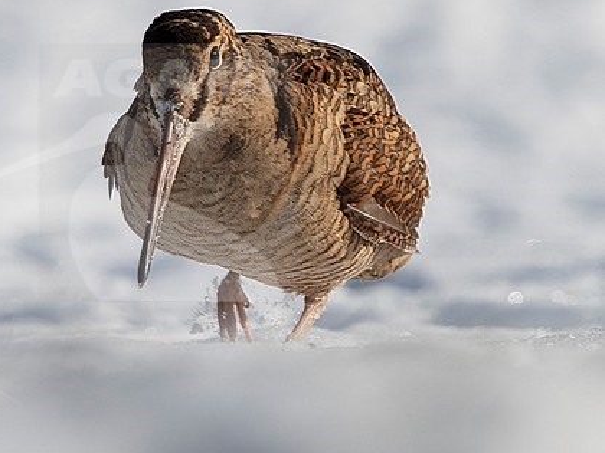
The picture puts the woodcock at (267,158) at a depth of 0.58m.
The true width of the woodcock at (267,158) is 0.12m.
